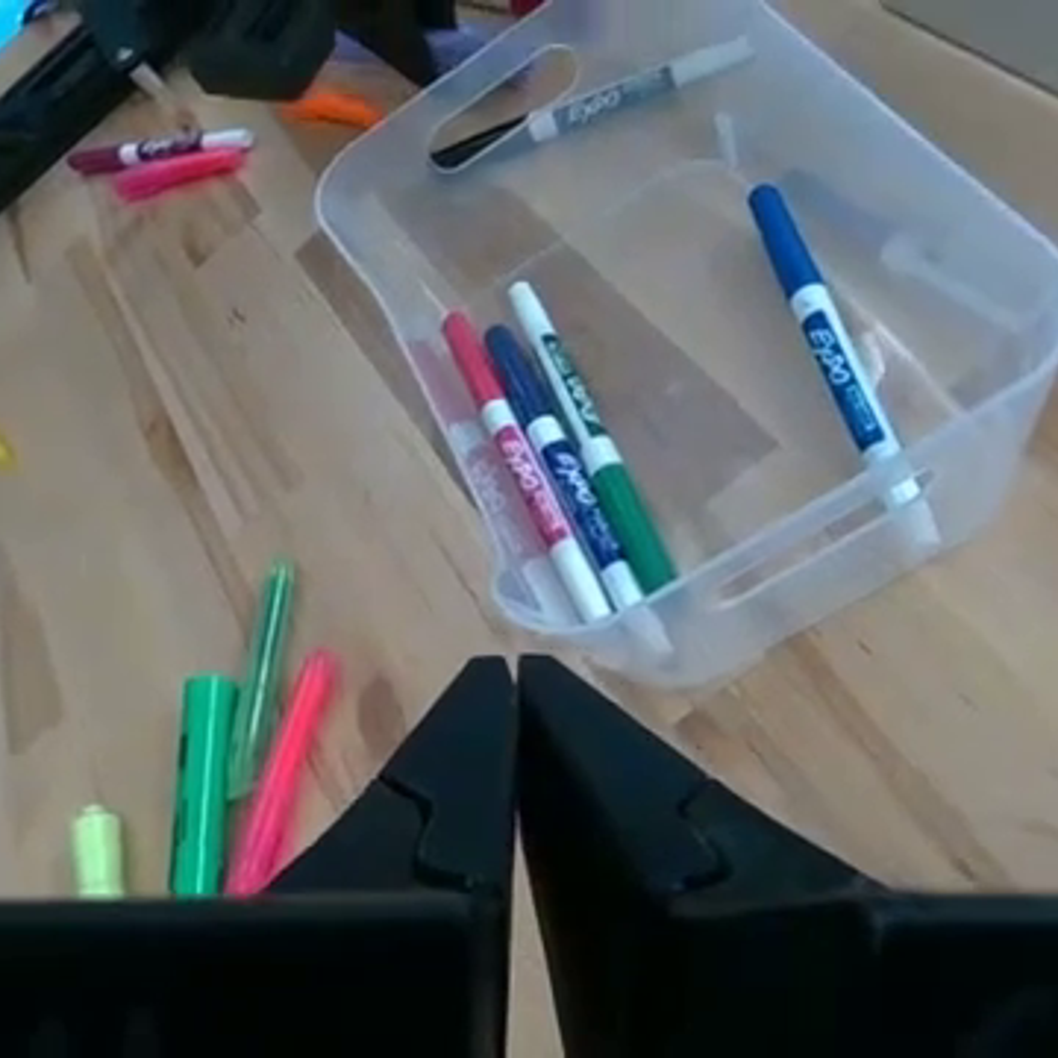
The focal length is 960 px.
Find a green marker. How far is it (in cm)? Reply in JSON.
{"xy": [271, 621], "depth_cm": 34.6}
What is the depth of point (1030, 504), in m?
0.252
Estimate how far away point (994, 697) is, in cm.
23.7
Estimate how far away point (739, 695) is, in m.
0.266
